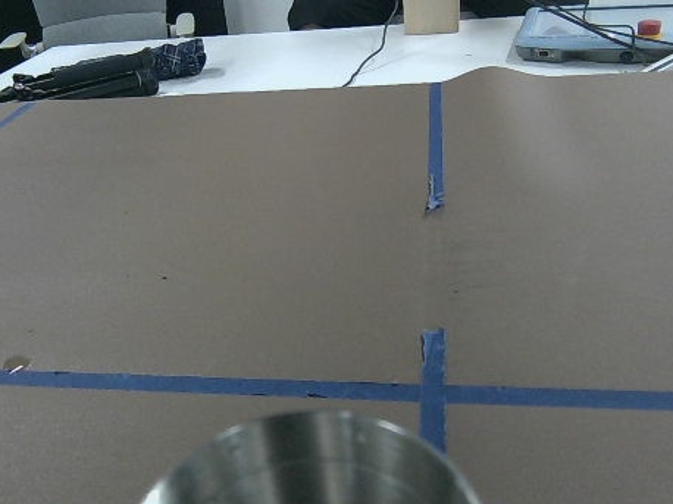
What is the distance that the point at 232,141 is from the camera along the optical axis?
53.4cm

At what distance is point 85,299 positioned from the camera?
1.174 feet

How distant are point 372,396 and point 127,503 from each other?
10.1 cm

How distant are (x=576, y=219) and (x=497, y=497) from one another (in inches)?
7.85

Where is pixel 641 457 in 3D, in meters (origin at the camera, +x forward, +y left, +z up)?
(0.243, -0.105, -0.071)

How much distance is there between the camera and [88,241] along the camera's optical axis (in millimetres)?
412

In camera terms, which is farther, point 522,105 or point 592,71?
point 592,71

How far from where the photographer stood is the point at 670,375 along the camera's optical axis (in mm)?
276

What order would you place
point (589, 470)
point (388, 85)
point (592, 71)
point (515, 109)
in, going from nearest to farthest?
point (589, 470)
point (515, 109)
point (388, 85)
point (592, 71)

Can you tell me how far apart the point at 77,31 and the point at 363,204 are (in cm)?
204.6

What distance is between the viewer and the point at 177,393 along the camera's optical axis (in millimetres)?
290

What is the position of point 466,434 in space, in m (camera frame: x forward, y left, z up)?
(0.258, -0.048, -0.068)

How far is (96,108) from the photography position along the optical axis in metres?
0.64

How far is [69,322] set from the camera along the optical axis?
34.0cm

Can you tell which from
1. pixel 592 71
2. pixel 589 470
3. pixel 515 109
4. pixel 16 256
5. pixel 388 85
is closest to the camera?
pixel 589 470

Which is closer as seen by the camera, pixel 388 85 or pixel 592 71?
pixel 388 85

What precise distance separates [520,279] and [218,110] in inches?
14.09

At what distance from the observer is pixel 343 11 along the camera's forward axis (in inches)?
52.20

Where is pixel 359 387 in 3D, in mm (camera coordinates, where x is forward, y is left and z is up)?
(284, -9, -56)

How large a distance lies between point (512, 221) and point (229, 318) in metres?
0.17

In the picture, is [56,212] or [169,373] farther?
[56,212]

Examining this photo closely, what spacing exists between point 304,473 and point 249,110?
0.52m

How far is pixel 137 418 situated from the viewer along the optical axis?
0.28 metres
